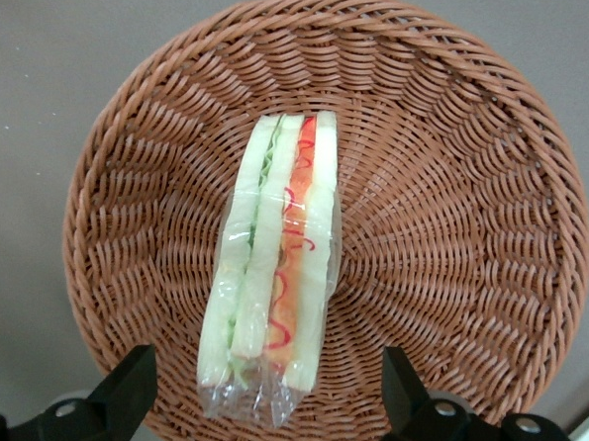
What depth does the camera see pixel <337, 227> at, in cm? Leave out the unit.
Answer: 18.5
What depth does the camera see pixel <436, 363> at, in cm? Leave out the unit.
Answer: 25.8
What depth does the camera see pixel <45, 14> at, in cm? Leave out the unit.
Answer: 25.6
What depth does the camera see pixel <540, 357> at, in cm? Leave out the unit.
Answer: 20.8
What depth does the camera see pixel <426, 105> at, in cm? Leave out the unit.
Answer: 22.4
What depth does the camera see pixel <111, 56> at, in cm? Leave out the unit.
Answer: 25.7
